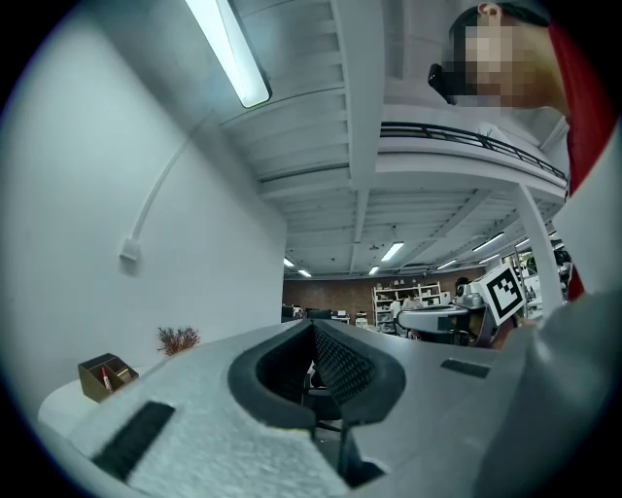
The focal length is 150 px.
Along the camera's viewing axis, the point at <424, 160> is 1.23 metres out.
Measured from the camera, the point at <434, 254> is 3.82 metres away.
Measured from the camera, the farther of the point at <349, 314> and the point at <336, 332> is the point at <349, 314>.
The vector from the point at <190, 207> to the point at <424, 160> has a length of 2.23 metres.
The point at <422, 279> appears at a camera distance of 4.44 metres.
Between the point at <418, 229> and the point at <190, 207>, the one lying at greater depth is the point at <418, 229>.
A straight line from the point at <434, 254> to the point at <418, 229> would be 1.92 metres long.
